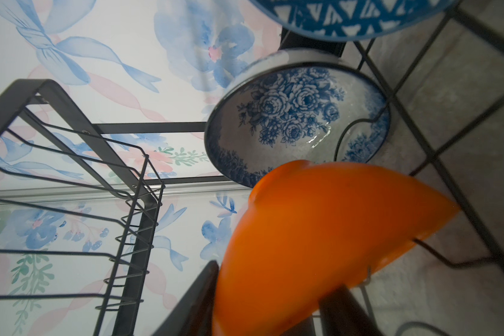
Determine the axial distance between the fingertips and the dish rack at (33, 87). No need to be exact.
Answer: 8 cm ahead.
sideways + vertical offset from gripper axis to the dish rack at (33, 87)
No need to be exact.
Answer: The gripper should go 15 cm to the left and 7 cm up.
